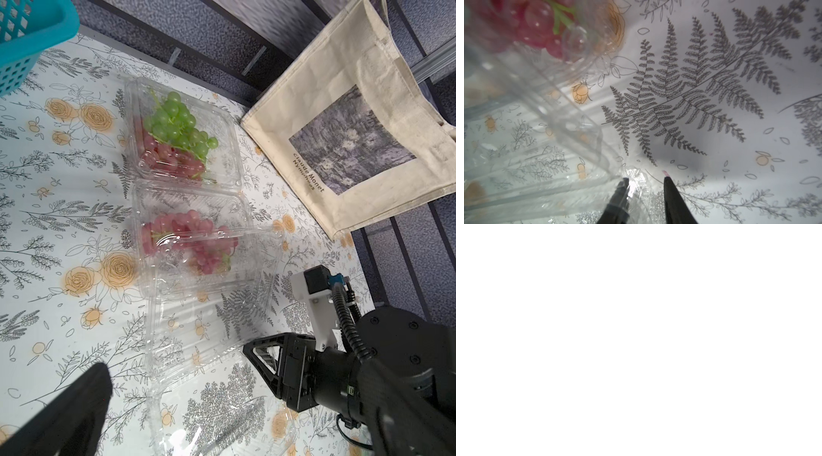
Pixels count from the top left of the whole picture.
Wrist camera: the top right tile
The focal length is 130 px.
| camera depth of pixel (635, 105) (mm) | 112 |
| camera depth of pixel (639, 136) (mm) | 115 |
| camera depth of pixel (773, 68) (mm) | 85 |
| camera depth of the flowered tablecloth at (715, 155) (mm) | 102 |
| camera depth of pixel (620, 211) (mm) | 69 |
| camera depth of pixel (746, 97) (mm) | 91 |
